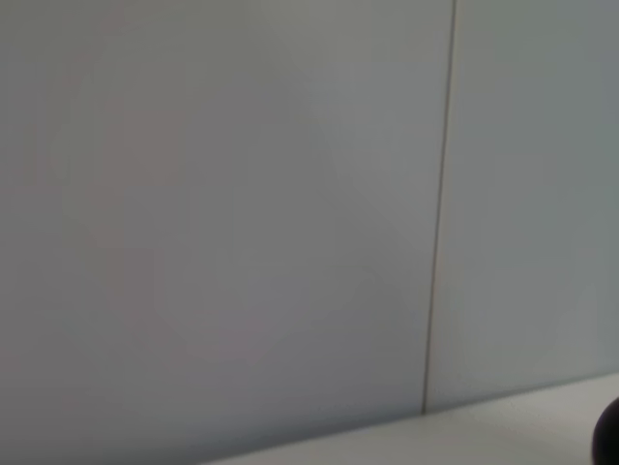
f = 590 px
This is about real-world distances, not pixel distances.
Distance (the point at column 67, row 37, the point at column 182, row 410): 285 millimeters
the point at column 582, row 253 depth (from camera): 745 millimeters
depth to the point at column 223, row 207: 469 millimeters
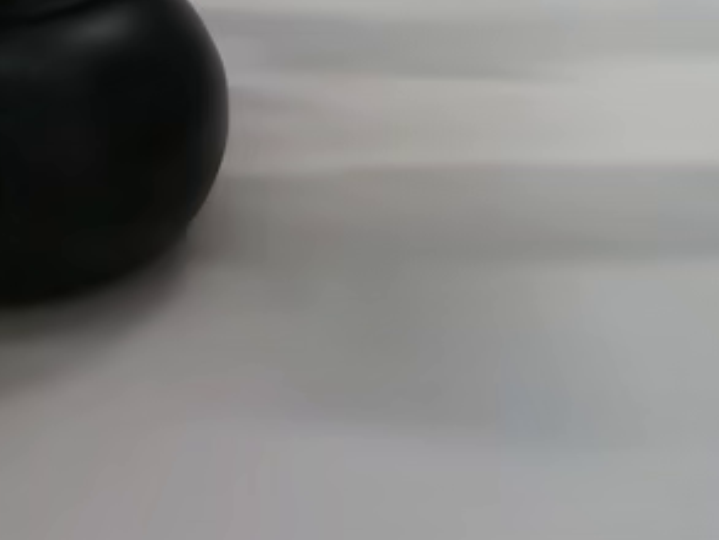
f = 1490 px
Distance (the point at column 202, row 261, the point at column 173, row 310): 29 millimeters
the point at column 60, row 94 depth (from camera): 398 millimeters
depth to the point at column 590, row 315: 443 millimeters
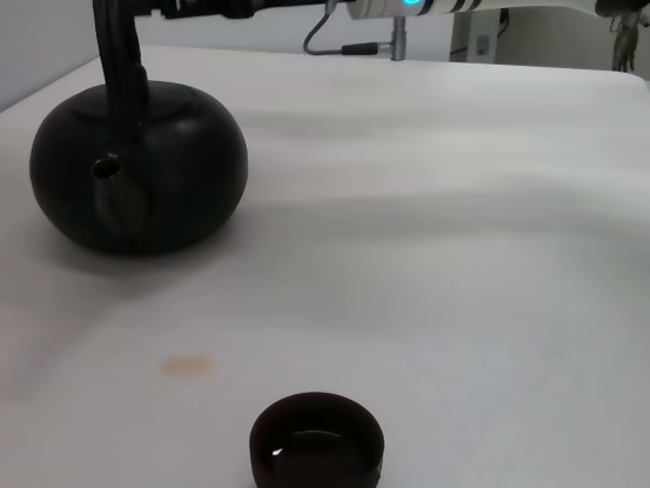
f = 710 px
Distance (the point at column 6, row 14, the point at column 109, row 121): 353 millimeters
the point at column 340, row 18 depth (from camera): 838 millimeters
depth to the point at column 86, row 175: 397 millimeters
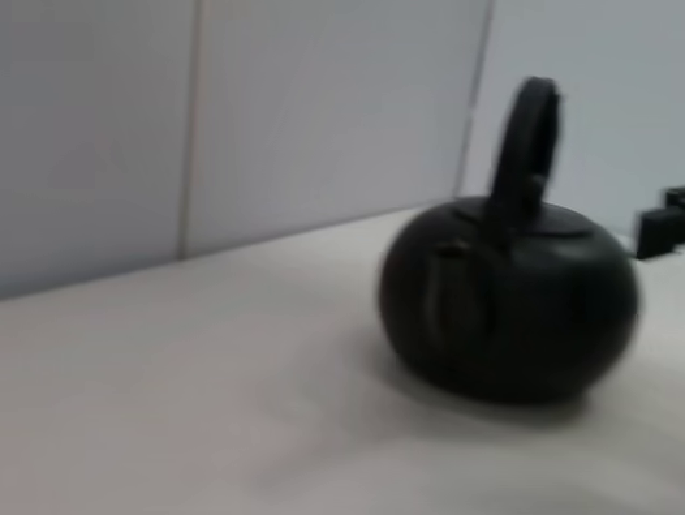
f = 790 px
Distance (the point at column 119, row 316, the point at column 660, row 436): 294 millimeters
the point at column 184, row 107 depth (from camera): 534 millimeters
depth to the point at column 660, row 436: 383 millimeters
